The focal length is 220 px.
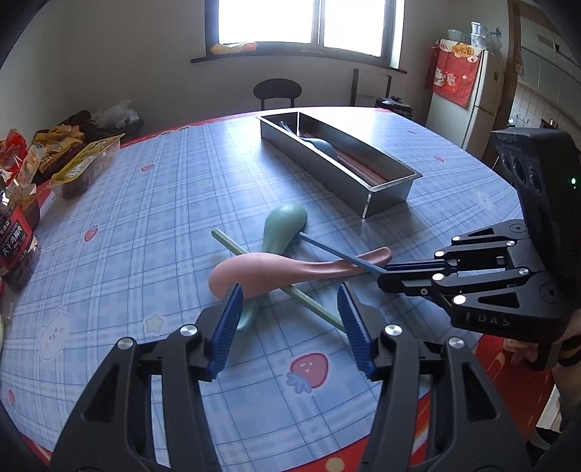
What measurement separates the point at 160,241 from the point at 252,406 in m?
0.172

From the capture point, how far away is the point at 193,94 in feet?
3.138

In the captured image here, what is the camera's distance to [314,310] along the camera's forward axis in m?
0.146

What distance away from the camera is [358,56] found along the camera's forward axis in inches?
47.05

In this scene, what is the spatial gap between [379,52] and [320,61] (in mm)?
684

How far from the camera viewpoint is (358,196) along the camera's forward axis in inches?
8.75

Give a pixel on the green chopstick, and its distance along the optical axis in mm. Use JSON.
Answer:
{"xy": [312, 306], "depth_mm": 146}

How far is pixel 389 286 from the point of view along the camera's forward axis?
6.05 inches

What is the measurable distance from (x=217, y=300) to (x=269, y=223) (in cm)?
7.9

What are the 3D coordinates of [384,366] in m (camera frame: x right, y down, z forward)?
(0.032, 0.046, 0.062)

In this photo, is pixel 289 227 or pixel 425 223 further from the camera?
pixel 425 223

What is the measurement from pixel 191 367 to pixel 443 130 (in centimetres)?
207.4

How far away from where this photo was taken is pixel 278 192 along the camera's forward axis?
25.9cm

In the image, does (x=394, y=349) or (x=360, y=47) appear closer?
(x=394, y=349)

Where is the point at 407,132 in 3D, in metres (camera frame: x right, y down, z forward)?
(0.306, -0.263, 0.485)

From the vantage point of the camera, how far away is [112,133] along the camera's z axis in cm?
65.9

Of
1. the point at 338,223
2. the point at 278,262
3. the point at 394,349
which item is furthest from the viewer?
the point at 338,223

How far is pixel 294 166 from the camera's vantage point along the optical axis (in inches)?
12.10
